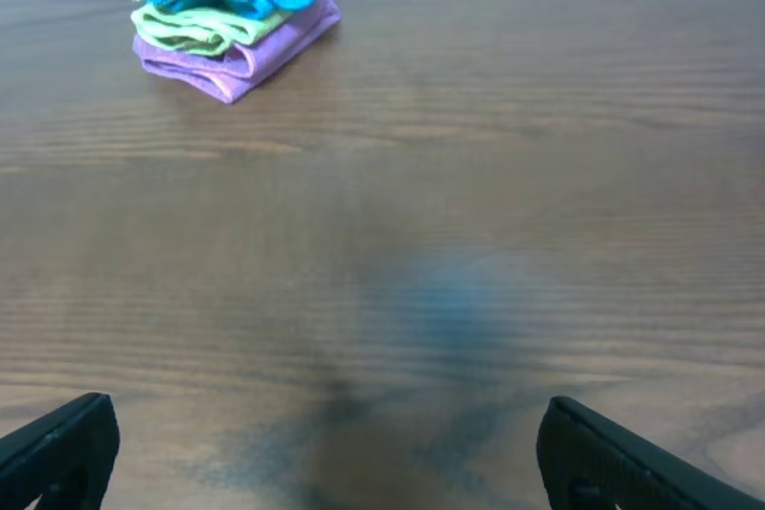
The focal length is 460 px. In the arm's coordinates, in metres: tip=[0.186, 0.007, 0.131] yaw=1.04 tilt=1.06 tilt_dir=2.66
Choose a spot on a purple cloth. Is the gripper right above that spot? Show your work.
Purple cloth: at (230, 75)
Spot straight below the gripper: (347, 502)
Gap right in the picture: about -0.087 m
Gap up in the picture: about 0.304 m
Picture right, in the arm's axes = (cos(yaw), sin(yaw)) = (cos(1.04), sin(1.04)) = (0.506, 0.862)
Picture up, in the arm's axes = (-sin(yaw), cos(yaw)) = (-0.862, 0.506)
Move = gap right * picture right + gap up * picture up = -0.087 * (0.506, 0.862) + 0.304 * (-0.862, 0.506) = (-0.306, 0.079) m
Target = tip + move = (0.186, 0.007) + (-0.306, 0.079) = (-0.120, 0.086) m
Length of the move = sqrt((-0.306)^2 + 0.079^2) = 0.316 m
Lined up (within 0.02 m)? 0.316 >= 0.02, so no
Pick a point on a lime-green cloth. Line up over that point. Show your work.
Lime-green cloth: at (199, 30)
Spot straight below the gripper: (347, 502)
Gap right in the picture: about -0.105 m
Gap up in the picture: about 0.317 m
Picture right, in the arm's axes = (cos(yaw), sin(yaw)) = (cos(1.04), sin(1.04)) = (0.506, 0.862)
Picture up, in the arm's axes = (-sin(yaw), cos(yaw)) = (-0.862, 0.506)
Move = gap right * picture right + gap up * picture up = -0.105 * (0.506, 0.862) + 0.317 * (-0.862, 0.506) = (-0.326, 0.070) m
Target = tip + move = (0.186, 0.007) + (-0.326, 0.070) = (-0.140, 0.077) m
Length of the move = sqrt((-0.326)^2 + 0.070^2) = 0.333 m
Lined up before moving (within 0.02 m)? 0.333 >= 0.02, so no
